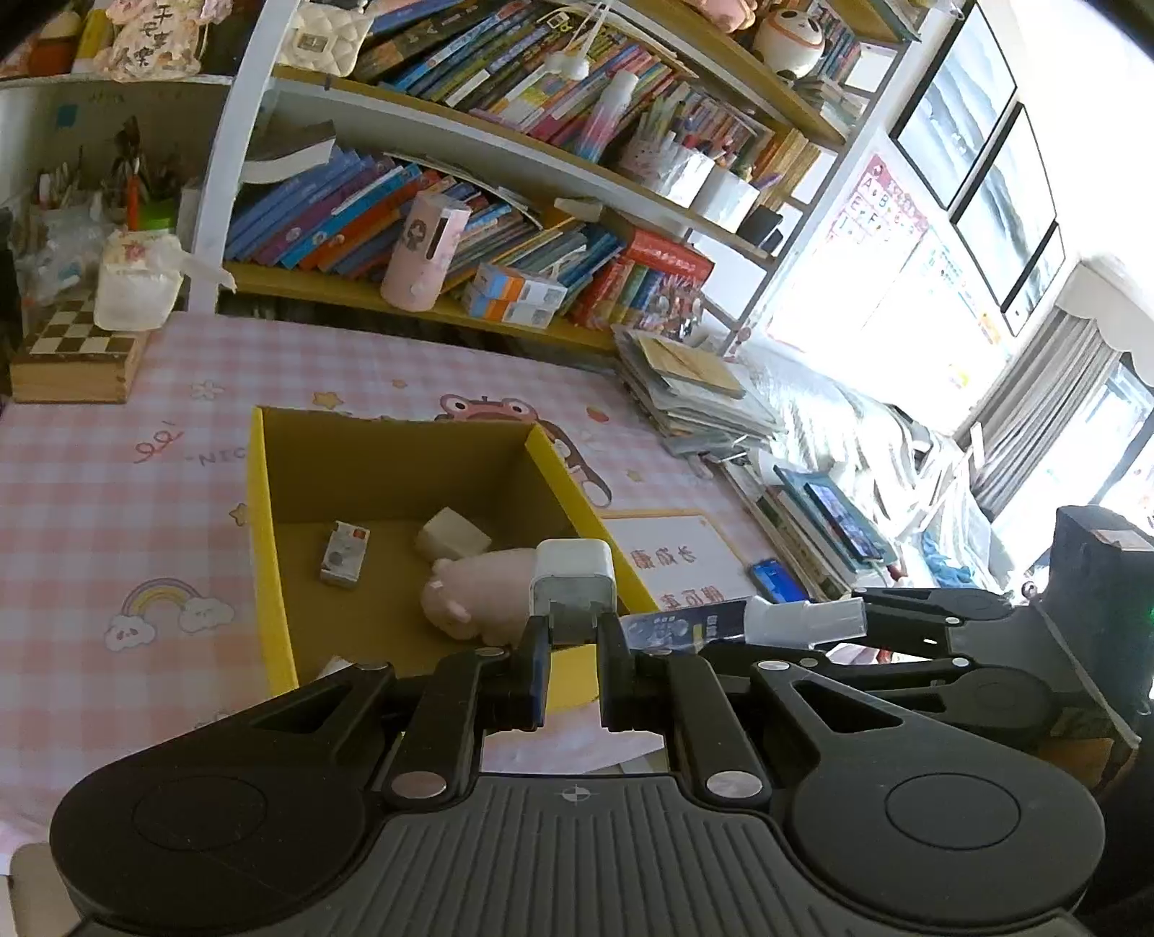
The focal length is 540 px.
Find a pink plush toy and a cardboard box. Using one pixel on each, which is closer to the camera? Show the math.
Pink plush toy: at (470, 597), depth ≈ 37.2 cm
Cardboard box: at (382, 476), depth ≈ 42.2 cm
Comparison: 37.2 < 42.2
Closer to the camera: pink plush toy
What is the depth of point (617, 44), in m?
0.592
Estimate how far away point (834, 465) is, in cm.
158.5
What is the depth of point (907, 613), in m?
0.210
